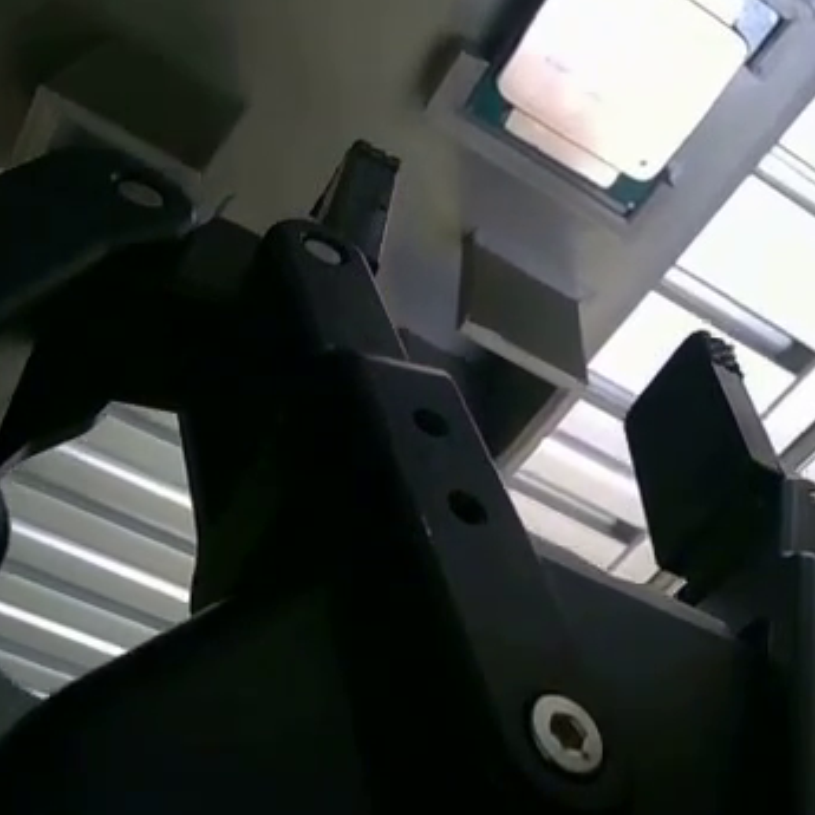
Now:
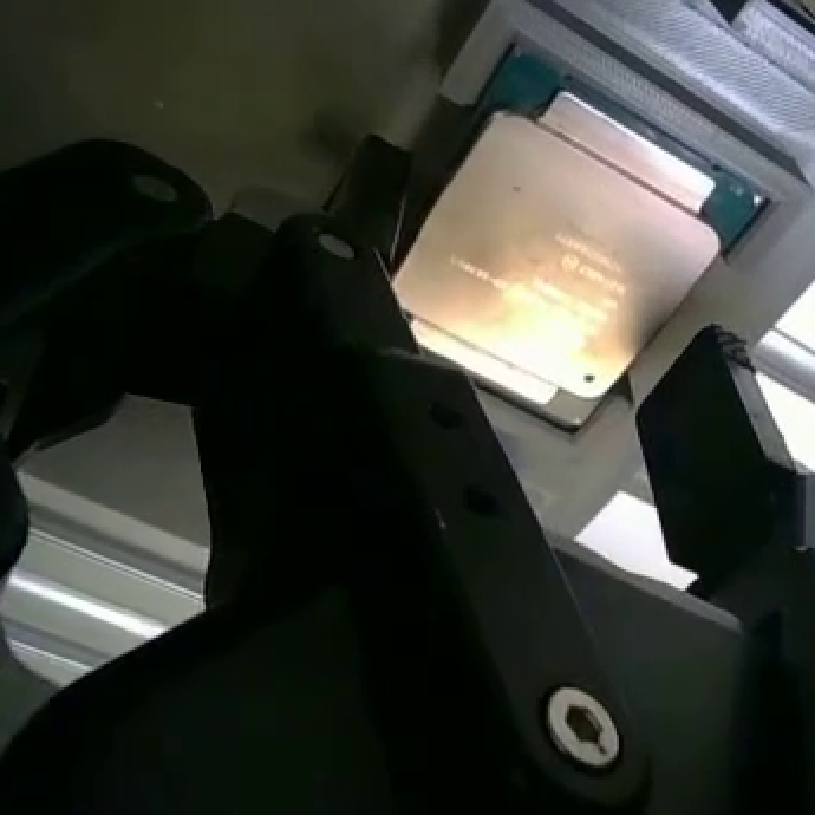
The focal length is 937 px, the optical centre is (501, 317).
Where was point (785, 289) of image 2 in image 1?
[791, 102]
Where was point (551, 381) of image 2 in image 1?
[614, 165]
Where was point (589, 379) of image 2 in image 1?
[643, 163]
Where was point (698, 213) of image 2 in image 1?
[731, 26]
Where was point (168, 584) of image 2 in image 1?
hidden
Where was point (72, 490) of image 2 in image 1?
hidden
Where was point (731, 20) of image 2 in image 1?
out of view
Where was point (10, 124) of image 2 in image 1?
out of view
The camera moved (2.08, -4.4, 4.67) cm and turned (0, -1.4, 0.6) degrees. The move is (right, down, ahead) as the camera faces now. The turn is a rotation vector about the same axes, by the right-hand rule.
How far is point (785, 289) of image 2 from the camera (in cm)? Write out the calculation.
Same point in image 1: (791, 102)
Lens distortion: small
Corrected for the turn = (791, 102) rotated by (0, 1.4, -0.6) degrees = (814, 97)
Parallax in y = 97 - 289 = -192 px
Pixels from centre = 97 - 317 = -220 px
Depth = (focal length * move down - pixels from centre * move ahead) / parallax = (937 * (-4.4) - (-220) * 4.67) / (-192) = (-4122.8 - (-1027.4)) / (-192) = -3095.4 / (-192) = 16.1 cm
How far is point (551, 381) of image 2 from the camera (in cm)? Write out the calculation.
Same point in image 1: (614, 165)
Lens distortion: small
Corrected for the turn = (614, 165) rotated by (0, 1.4, -0.6) degrees = (636, 163)
Parallax in y = 163 - 381 = -218 px
Pixels from centre = 163 - 317 = -154 px
Depth = (focal length * move down - pixels from centre * move ahead) / parallax = (937 * (-4.4) - (-154) * 4.67) / (-218) = (-4122.8 - (-719.18)) / (-218) = -3403.62 / (-218) = 15.6 cm
